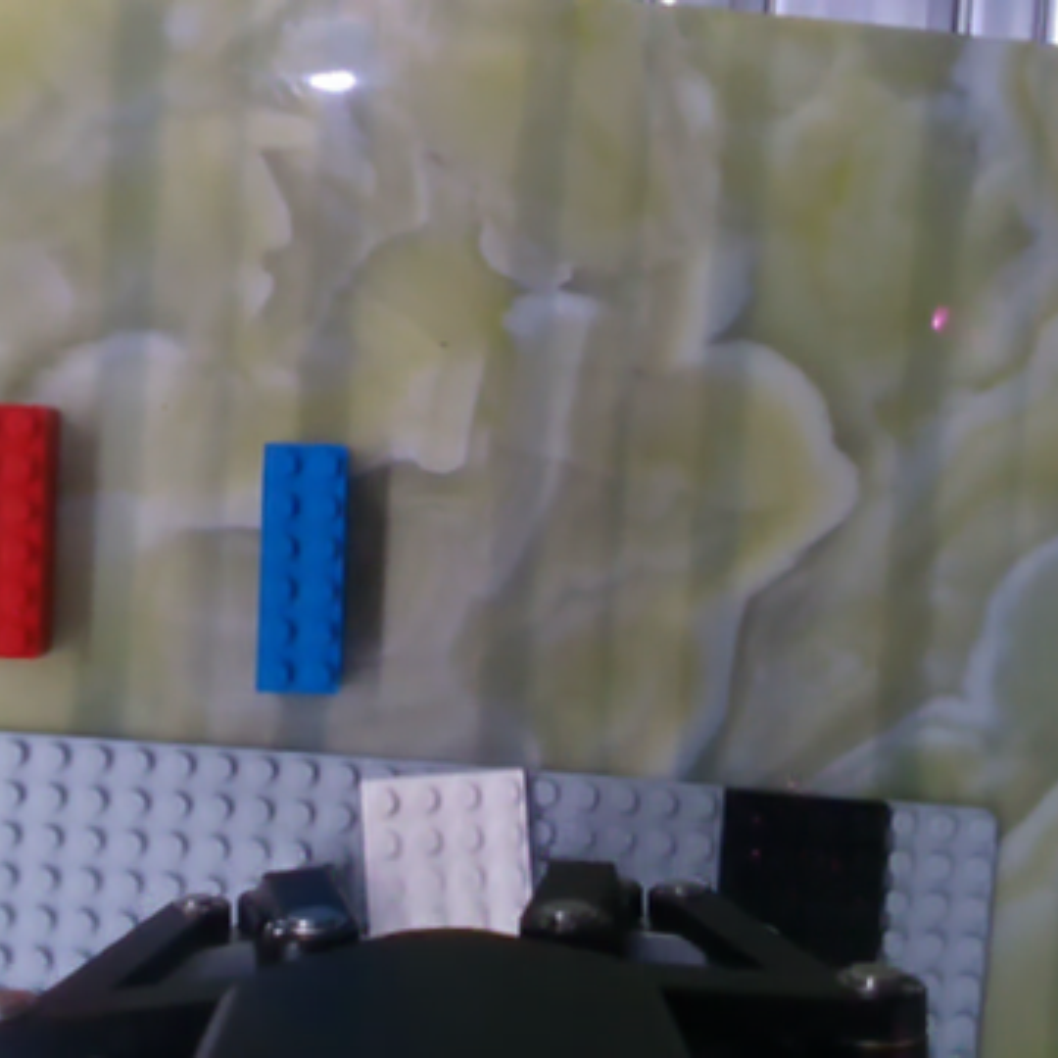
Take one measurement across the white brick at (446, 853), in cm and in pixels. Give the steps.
Physical span ≈ 3.1 cm
Edge pixels: (362, 857), (529, 850)
Apparent span = √((529 - 362)² + (857 - 850)²) = 167 px
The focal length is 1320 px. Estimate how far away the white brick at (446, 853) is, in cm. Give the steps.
Distance from the camera = focal length × physical span / apparent span = 1320 × 3.1 / 167 = 24.5 cm
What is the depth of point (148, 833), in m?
0.259
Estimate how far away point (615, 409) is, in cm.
26.4
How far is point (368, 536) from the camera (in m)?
0.262
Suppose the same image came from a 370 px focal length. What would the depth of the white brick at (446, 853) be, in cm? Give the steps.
Distance from the camera = focal length × physical span / apparent span = 370 × 3.1 / 167 = 6.9 cm
